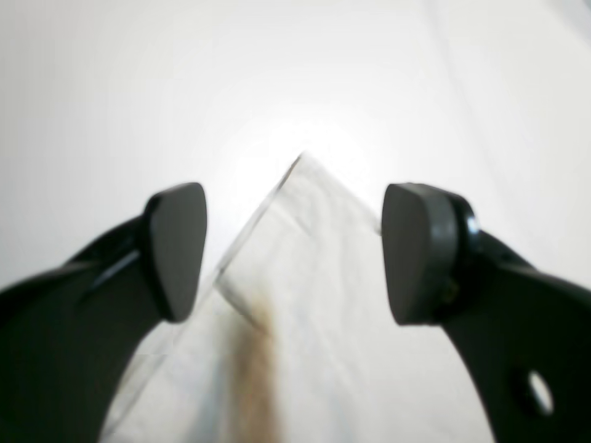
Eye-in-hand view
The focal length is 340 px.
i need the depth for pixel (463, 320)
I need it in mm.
approx. 80 mm
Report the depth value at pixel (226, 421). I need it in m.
approx. 0.188 m
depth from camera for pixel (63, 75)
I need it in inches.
approx. 8.3 in
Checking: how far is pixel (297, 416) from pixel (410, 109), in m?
approx. 0.240 m
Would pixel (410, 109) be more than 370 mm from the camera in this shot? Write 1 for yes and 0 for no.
0
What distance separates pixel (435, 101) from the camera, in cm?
approx. 28.0 cm
